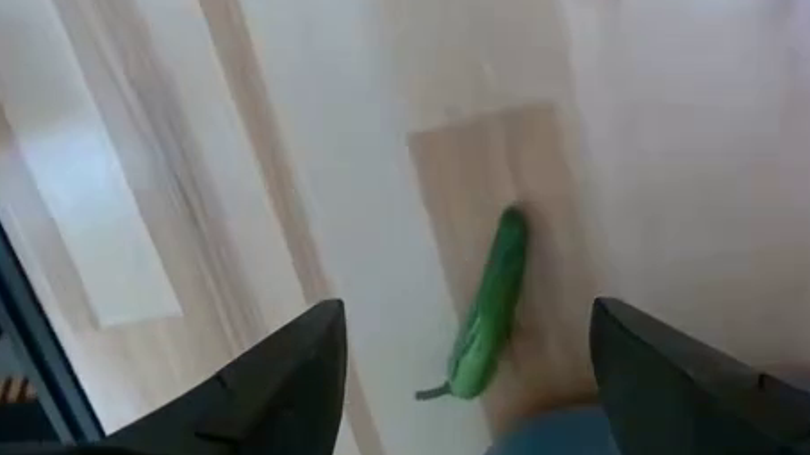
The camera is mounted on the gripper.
Operator: How far must I translate sideways so my jaws align with the green pod seen at (487, 307) (cm)? Use a full sentence.
Robot: The lateral move that lines the hand up with the green pod seen at (487, 307) is 0.8 centimetres to the right.
Operator: Estimate the camera's range to the green pod seen at (487, 307). (Unit: cm) Use a full sentence.
Robot: Relative to the camera, the green pod seen at (487, 307) sits at a depth of 15.1 centimetres.
